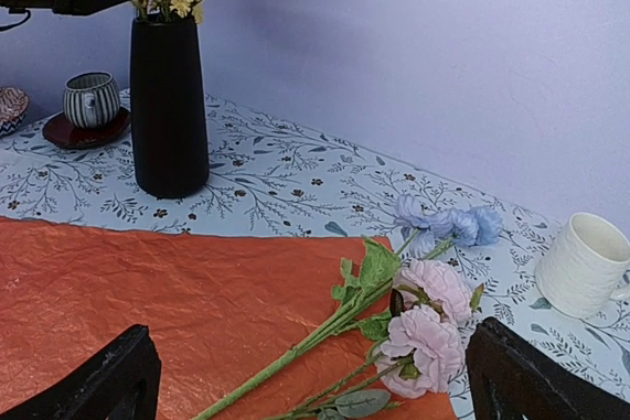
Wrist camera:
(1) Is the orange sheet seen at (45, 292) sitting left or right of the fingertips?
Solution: Left
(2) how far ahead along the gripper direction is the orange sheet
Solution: 137 millimetres
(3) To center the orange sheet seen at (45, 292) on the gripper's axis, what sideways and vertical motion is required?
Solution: Left by 250 millimetres, down by 150 millimetres
